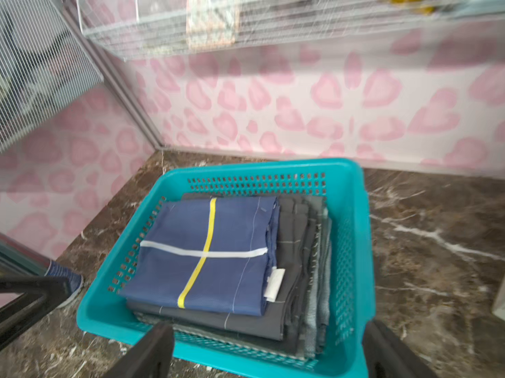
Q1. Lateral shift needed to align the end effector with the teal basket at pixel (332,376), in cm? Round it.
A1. right 5

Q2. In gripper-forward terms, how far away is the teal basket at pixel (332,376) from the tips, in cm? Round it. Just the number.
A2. 5

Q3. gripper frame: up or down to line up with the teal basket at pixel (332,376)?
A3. down

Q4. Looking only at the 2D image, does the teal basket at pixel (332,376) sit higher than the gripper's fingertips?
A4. no

